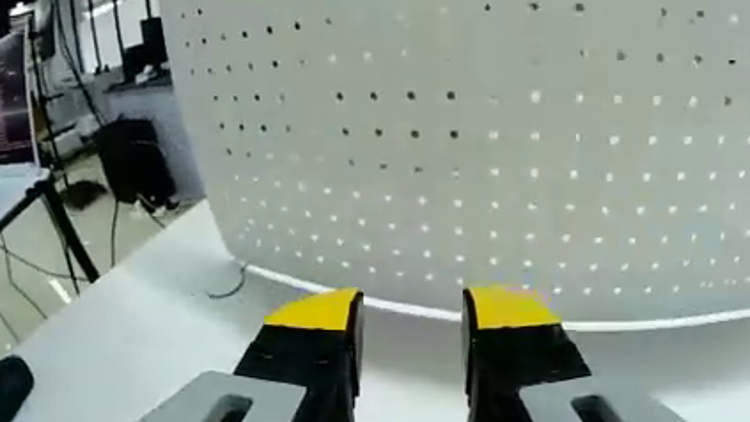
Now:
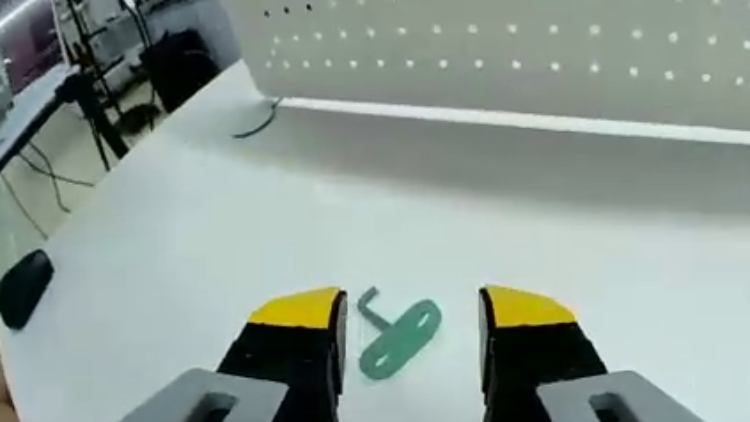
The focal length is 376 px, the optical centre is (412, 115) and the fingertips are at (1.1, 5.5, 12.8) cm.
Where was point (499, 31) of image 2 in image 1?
[447, 223]
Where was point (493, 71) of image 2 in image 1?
[439, 262]
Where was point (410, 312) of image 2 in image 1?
out of view
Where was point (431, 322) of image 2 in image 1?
out of view
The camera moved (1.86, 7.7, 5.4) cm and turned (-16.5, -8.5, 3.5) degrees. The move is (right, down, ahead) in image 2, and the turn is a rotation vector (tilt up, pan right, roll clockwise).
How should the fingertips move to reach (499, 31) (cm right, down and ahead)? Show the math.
In image 1: (447, 223)
Lens distortion: too large to triangulate
Estimated depth ≈ 22.7 cm
Right of the camera ≈ 5.4 cm
Down from the camera ≈ -5.3 cm
From the fingertips = (right, down, depth) - fingertips = (5.4, -5.3, 22.7) - (1.1, 5.5, 12.8) = (4.3, -10.8, 9.9) cm
Between the fingers? no
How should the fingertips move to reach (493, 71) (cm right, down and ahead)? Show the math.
In image 1: (439, 262)
Lens distortion: too large to triangulate
Estimated depth ≈ 24.7 cm
Right of the camera ≈ 5.5 cm
Down from the camera ≈ -3.0 cm
From the fingertips = (right, down, depth) - fingertips = (5.5, -3.0, 24.7) - (1.1, 5.5, 12.8) = (4.4, -8.5, 11.9) cm
Between the fingers? no
